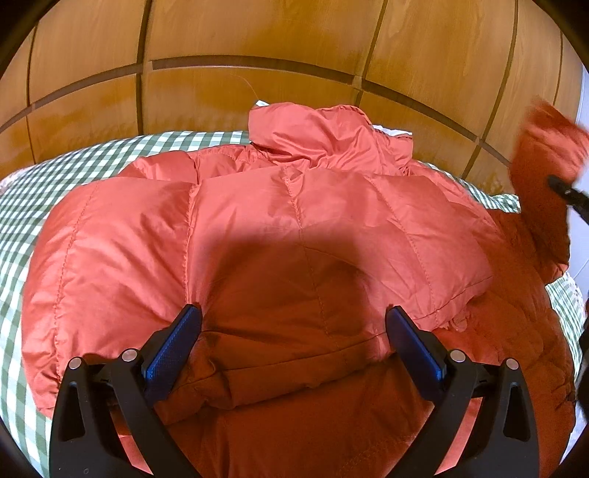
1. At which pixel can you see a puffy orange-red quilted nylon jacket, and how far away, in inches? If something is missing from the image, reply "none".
<280, 235>, 5.2 inches
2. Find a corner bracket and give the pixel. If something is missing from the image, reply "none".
none
